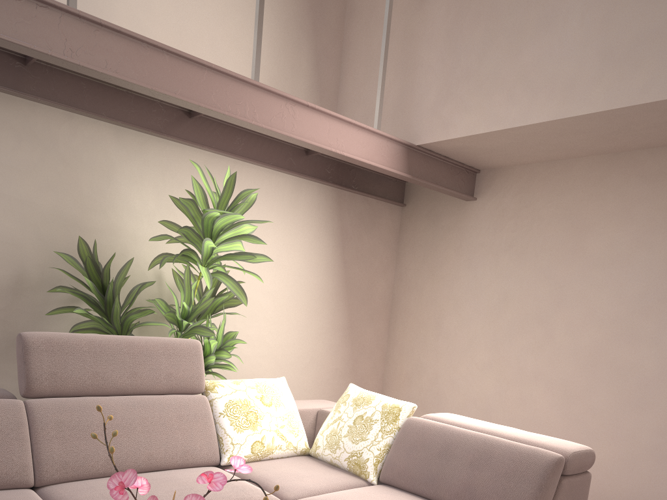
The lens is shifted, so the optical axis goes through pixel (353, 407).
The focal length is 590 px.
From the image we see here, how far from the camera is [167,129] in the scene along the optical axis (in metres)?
3.40

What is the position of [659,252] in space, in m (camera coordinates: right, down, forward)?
(1.74, -0.88, 3.36)

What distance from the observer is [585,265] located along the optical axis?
145 inches

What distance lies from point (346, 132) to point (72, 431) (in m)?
2.26

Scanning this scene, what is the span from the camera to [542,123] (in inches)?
124

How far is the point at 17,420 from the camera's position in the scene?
7.29 feet

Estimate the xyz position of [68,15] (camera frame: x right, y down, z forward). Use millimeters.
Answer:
(-1146, -1574, 2371)

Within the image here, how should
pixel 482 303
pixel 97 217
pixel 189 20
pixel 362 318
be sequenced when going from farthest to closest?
1. pixel 362 318
2. pixel 482 303
3. pixel 189 20
4. pixel 97 217

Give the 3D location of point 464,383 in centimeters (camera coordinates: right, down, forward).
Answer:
(83, -18, 439)

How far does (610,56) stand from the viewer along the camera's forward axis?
112 inches

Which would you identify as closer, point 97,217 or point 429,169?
point 97,217

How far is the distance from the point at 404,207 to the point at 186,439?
299 cm

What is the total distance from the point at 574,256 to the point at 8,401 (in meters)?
3.23

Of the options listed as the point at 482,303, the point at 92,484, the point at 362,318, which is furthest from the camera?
the point at 362,318

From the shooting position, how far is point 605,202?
358cm

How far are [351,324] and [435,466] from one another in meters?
2.33

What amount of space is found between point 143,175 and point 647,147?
9.44ft

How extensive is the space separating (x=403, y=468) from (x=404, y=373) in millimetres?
2264

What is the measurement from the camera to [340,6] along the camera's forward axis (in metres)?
4.16

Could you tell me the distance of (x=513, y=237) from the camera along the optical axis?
405 centimetres

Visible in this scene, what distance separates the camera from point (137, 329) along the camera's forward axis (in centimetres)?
351

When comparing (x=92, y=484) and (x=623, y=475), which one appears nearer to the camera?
(x=92, y=484)

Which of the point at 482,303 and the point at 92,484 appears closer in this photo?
the point at 92,484
